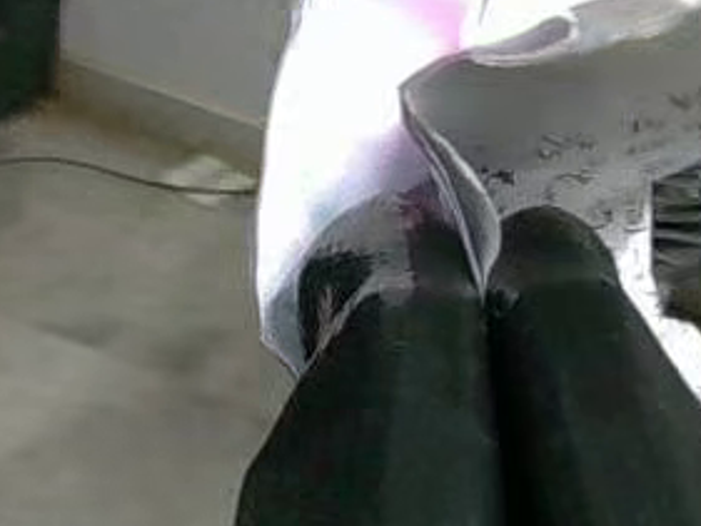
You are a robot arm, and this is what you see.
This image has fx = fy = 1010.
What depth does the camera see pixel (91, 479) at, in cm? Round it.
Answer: about 100 cm
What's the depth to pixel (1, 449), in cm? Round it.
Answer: about 101 cm
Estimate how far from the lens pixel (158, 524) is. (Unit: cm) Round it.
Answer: about 98 cm
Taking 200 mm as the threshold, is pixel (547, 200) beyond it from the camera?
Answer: no
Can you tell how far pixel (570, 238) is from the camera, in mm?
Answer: about 86 mm
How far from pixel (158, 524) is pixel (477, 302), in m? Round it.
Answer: about 0.96 m
